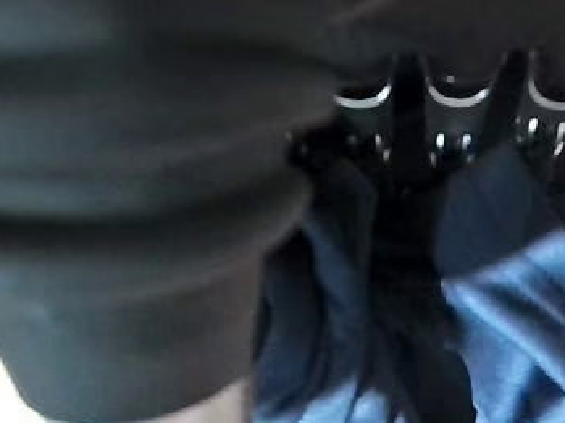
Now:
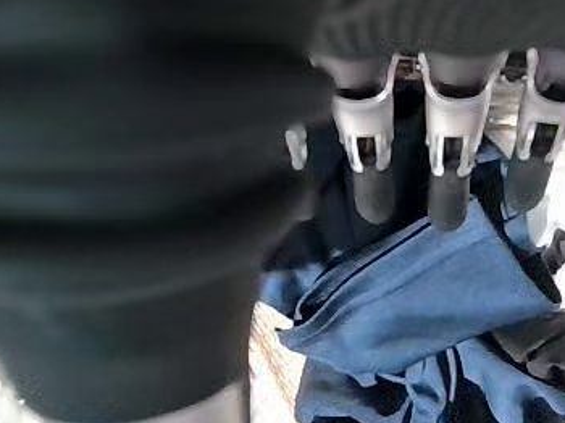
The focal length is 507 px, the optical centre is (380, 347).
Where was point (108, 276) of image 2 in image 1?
on the gripper
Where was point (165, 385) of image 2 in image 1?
on the gripper
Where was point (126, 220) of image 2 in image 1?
on the gripper
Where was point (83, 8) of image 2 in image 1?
on the gripper
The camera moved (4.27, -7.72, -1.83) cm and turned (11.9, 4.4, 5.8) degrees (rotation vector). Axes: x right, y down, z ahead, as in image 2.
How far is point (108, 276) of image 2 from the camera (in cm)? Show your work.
Match in image 1: it moves with the camera, so can't triangulate
Estimated depth ≈ 5.5 cm
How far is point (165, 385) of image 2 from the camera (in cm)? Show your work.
Match in image 1: it moves with the camera, so can't triangulate
Estimated depth ≈ 6.8 cm
